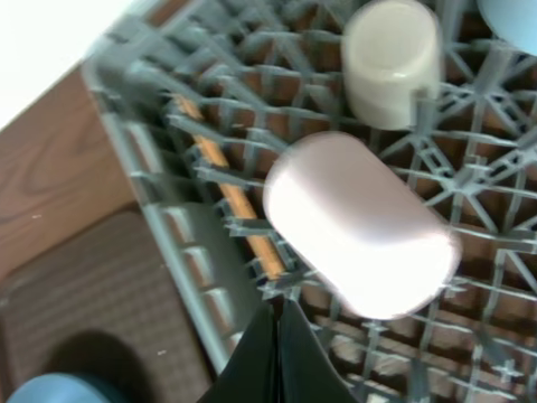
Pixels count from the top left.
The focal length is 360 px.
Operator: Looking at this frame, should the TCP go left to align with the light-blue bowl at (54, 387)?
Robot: yes
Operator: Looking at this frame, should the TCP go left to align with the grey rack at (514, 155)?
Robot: no
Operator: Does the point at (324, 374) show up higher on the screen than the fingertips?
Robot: No.
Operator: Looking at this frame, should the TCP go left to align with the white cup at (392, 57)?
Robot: no
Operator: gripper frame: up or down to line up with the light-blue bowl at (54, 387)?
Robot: The gripper should go down.
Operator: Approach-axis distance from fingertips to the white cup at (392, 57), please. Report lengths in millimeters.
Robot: Roughly 170 millimeters ahead of the tips.
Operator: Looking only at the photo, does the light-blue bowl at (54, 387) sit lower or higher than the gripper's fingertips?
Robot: In the photo, the light-blue bowl at (54, 387) appears lower than the gripper's fingertips.
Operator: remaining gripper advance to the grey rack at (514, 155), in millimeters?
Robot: That'd be 196 millimeters.
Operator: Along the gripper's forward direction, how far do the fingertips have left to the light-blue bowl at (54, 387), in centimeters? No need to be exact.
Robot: Close to 19 centimeters.
